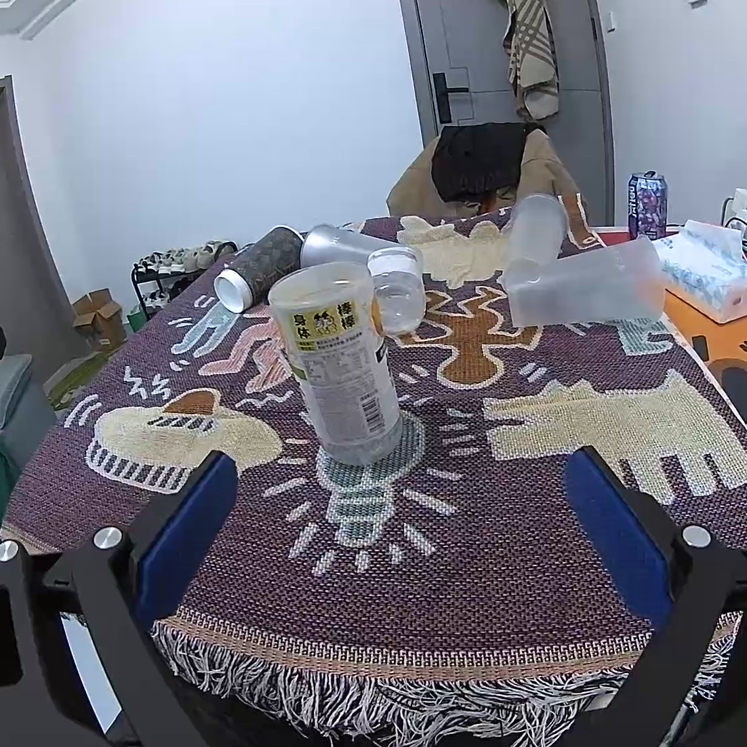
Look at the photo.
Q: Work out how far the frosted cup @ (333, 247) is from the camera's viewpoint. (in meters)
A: 0.54 m
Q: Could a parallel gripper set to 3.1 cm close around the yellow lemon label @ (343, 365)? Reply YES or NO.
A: NO
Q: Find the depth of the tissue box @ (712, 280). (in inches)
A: 14 in
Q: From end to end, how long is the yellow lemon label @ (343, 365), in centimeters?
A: 14 cm
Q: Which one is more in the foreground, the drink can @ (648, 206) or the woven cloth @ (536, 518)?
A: The woven cloth
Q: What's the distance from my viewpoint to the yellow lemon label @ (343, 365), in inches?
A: 9 in
